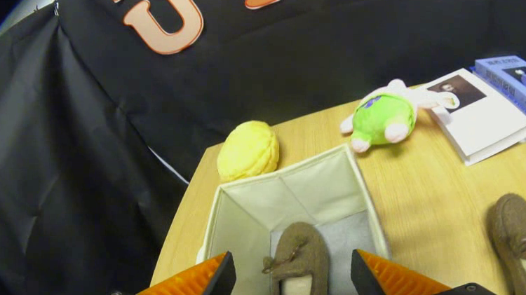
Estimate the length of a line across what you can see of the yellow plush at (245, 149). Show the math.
Physical size: about 14.1 cm
Edges: (218, 156), (278, 142)
Size in pixels = sqrt((278 - 218)^2 + (156 - 142)^2) = 62 px
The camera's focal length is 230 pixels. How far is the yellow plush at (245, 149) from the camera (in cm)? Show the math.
Depth = focal length * physical size / size in pixels = 230 * 14.1 / 62 = 52.3 cm
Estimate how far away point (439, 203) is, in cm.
31.0
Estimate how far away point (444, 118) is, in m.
0.389
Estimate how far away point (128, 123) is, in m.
0.822
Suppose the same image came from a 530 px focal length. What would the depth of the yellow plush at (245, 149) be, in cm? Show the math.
Depth = focal length * physical size / size in pixels = 530 * 14.1 / 62 = 120.5 cm
